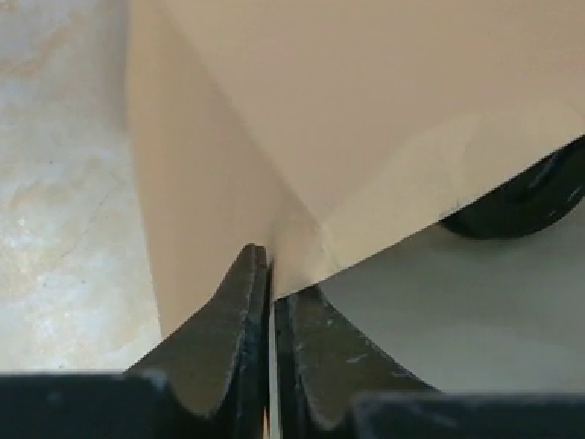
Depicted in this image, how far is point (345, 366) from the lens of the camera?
0.081 metres

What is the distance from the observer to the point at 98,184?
0.374m

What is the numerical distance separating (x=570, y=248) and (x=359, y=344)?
0.185m

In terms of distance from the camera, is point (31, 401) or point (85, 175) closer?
point (31, 401)

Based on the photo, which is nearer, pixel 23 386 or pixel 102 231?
pixel 23 386

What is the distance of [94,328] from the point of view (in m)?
0.388

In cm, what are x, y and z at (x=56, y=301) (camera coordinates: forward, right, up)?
(37.5, -13.5, -4.7)

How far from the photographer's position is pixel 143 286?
396 millimetres

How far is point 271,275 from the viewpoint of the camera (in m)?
0.121

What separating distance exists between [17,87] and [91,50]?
45 millimetres

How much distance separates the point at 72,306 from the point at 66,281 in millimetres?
15

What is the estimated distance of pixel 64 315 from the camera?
378 millimetres

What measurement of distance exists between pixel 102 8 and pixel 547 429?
0.368 metres

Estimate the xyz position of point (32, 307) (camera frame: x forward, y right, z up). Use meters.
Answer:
(0.370, -0.147, -0.049)

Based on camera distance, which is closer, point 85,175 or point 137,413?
point 137,413

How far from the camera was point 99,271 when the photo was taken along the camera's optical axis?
0.383m

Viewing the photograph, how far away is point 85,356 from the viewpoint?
15.28 inches

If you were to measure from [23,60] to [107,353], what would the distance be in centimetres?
17.6

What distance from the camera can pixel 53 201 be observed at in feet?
1.196

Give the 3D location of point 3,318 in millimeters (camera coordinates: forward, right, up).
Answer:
(364, -161, -55)
